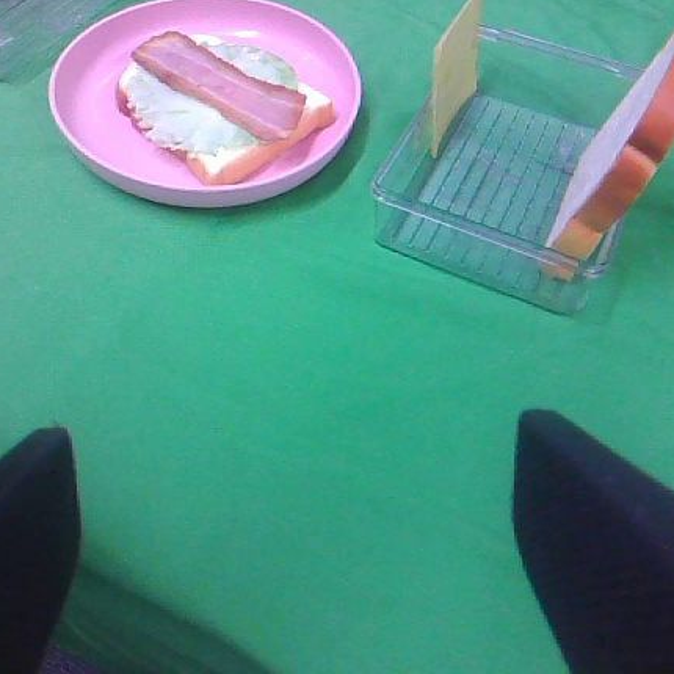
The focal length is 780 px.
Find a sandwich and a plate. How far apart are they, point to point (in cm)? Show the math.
Sandwich: at (220, 102), depth ≈ 50.1 cm
Plate: at (102, 137), depth ≈ 51.4 cm
Gap across the image ≈ 8.1 cm
Depth gap = 51.4 - 50.1 = 1.3 cm
Straight-line distance = √(gap across the image² + depth gap²) = √(8.1² + 1.3²) = 8.2 cm
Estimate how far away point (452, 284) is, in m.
0.451
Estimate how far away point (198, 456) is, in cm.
37.7
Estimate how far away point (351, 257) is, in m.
0.462
